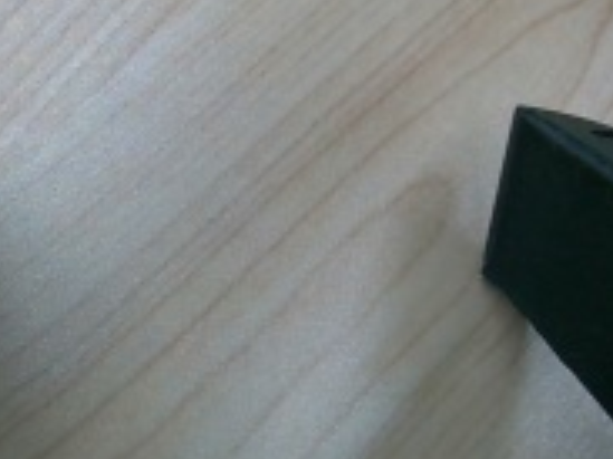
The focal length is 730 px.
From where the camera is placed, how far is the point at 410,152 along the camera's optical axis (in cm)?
11.8

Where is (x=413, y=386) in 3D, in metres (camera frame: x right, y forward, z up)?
(0.014, 0.106, -0.021)

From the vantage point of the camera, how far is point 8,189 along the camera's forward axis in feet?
0.337

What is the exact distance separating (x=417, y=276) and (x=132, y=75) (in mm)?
53

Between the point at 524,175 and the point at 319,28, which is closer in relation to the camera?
the point at 524,175

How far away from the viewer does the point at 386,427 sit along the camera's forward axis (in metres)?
0.103

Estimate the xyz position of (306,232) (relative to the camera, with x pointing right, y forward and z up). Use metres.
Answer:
(0.000, 0.110, 0.000)

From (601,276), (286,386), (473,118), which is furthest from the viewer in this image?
(473,118)

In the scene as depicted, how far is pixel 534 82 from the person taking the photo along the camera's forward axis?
0.126m

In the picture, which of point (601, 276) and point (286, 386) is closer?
point (601, 276)

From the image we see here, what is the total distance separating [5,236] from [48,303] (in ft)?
0.040

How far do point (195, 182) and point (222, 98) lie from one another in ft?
0.050

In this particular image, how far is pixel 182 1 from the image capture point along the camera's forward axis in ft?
0.391

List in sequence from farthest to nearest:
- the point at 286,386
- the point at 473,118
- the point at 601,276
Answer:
the point at 473,118
the point at 286,386
the point at 601,276

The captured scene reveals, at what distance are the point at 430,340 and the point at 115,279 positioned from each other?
45 millimetres

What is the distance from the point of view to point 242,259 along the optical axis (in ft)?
0.350

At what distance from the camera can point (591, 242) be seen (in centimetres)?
8.1

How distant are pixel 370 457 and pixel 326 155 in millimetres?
44

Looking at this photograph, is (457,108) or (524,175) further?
(457,108)

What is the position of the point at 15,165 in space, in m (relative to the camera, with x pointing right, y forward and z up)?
(-0.044, 0.104, 0.010)

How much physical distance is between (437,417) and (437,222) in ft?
0.092

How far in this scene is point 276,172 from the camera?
0.368 feet

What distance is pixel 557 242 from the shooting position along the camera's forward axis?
87 millimetres
